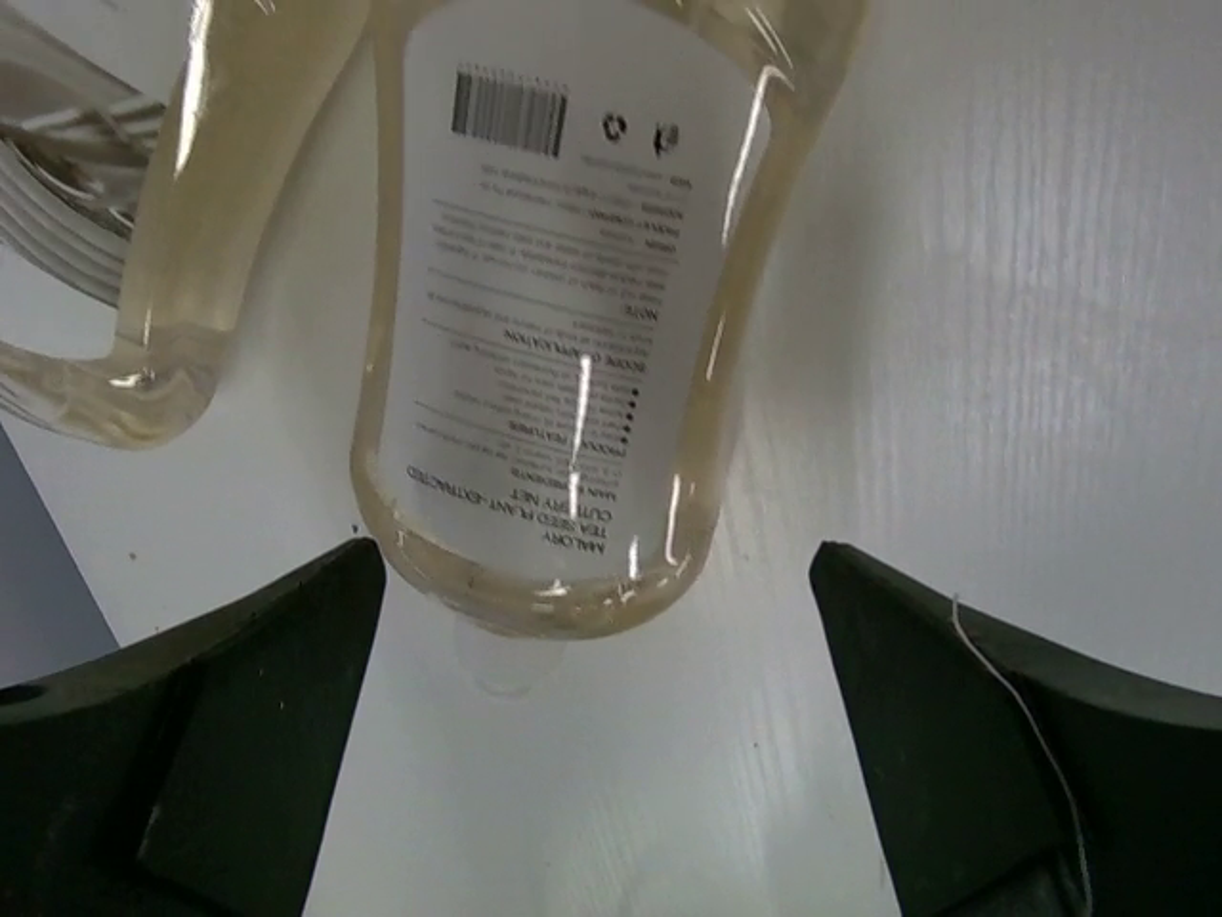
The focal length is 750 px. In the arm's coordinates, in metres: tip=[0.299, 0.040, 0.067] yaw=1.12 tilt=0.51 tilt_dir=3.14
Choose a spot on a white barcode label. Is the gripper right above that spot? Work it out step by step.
White barcode label: at (503, 109)
Spot straight below the gripper: (613, 543)
Gap right in the picture ~ -0.020 m
Gap up in the picture ~ 0.082 m
Picture right, in the arm's axes = (cos(yaw), sin(yaw)) = (cos(1.12), sin(1.12)) = (0.436, 0.900)
Picture up, in the arm's axes = (-sin(yaw), cos(yaw)) = (-0.900, 0.436)
Move = gap right * picture right + gap up * picture up = -0.020 * (0.436, 0.900) + 0.082 * (-0.900, 0.436) = (-0.083, 0.018) m
New position = tip + move = (0.299, 0.040) + (-0.083, 0.018) = (0.216, 0.058) m
Length of the move = sqrt((-0.083)**2 + 0.018**2) = 0.085 m
Lined up (within 0.02 m)? 0.085 >= 0.02, so no
